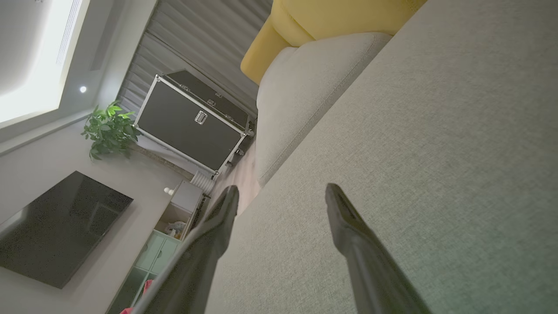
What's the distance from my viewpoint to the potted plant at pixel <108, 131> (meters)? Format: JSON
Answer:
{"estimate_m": 2.86}
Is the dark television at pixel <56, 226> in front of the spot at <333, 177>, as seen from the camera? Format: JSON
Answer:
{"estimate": false}
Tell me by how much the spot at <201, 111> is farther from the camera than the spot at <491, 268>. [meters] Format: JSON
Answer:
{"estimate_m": 2.46}
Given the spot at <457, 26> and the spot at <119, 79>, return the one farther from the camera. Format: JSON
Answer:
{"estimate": "spot at <119, 79>"}
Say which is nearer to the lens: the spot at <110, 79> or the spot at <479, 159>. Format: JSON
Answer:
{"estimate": "spot at <479, 159>"}
